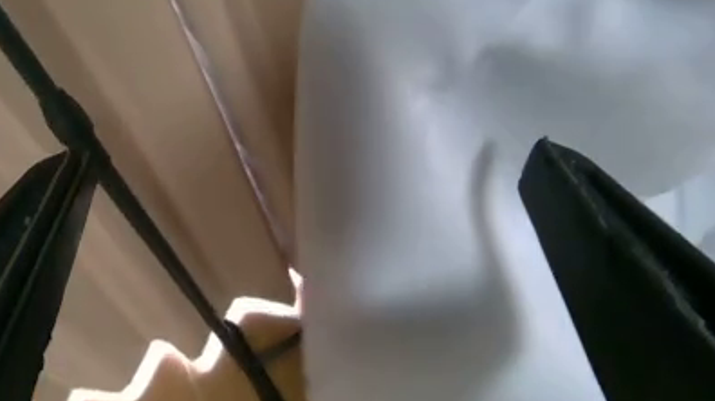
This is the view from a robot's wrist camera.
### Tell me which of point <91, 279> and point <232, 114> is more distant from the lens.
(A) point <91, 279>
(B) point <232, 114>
A

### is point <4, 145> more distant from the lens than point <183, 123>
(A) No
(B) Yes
A

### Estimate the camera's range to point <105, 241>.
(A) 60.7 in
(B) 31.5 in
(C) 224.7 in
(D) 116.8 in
B

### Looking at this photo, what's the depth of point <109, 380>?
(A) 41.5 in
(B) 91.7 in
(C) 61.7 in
A

